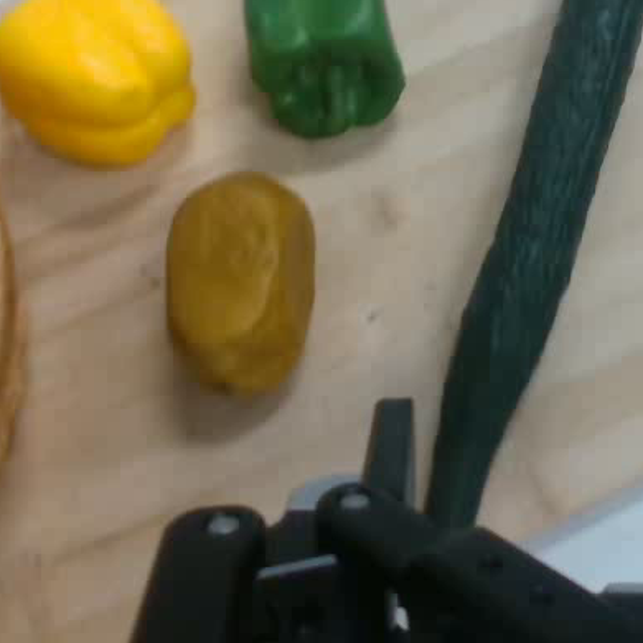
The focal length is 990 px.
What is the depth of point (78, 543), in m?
0.38
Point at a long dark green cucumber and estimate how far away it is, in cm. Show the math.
Pixel: (508, 315)
Edge pixels: (510, 190), (586, 213)
Apparent span = √((586 − 510)² + (213 − 190)²) = 79 px
True span ≈ 3.2 cm
Depth = focal length × true span / apparent span = 990 × 3.2 / 79 = 40.1 cm
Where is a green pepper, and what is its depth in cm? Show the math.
Pixel: (325, 61)
Edge pixels: (249, 46), (386, 14)
Apparent span = √((386 − 249)² + (46 − 14)²) = 141 px
True span ≈ 5.7 cm
Depth = focal length × true span / apparent span = 990 × 5.7 / 141 = 40.0 cm
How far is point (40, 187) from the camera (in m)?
0.45
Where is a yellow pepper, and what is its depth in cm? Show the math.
Pixel: (88, 60)
Edge pixels: (29, 130), (161, 5)
Apparent span = √((161 − 29)² + (130 − 5)²) = 182 px
True span ≈ 7.6 cm
Depth = focal length × true span / apparent span = 990 × 7.6 / 182 = 41.3 cm
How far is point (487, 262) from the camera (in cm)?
39.4
